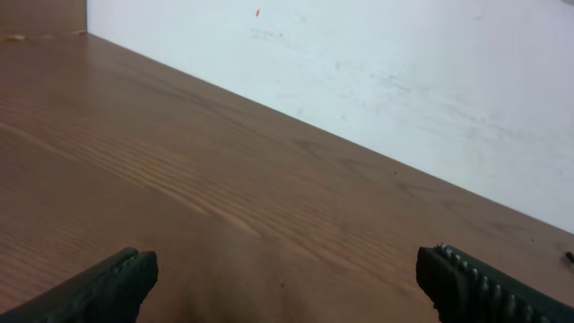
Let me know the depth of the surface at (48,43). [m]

around 0.526 meters

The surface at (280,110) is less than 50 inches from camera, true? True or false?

true

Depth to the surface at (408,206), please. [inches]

around 18.9 inches

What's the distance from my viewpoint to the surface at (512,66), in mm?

around 505 millimeters

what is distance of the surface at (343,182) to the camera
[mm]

around 475 millimeters

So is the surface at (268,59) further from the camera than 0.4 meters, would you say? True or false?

true

